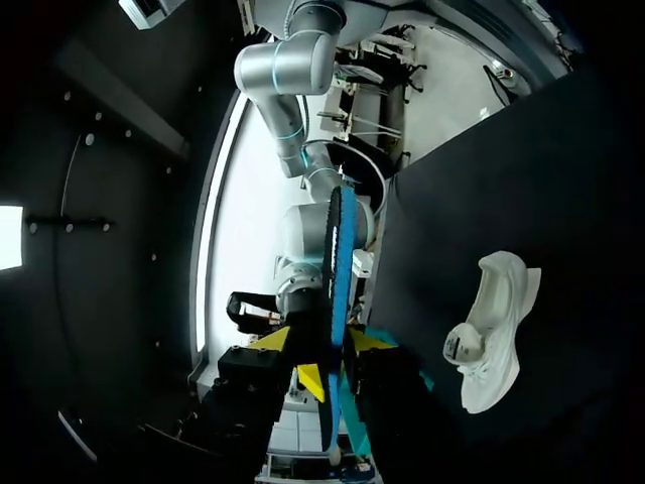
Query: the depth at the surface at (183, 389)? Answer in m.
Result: ~2.603 meters
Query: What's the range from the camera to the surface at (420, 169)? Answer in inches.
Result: ~26.2 inches
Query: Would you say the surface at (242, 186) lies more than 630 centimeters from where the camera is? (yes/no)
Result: no
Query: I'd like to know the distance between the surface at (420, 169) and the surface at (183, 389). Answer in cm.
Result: ~446.3 centimeters
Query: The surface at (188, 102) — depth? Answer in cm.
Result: ~228.6 centimeters
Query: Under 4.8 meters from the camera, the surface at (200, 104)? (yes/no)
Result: yes
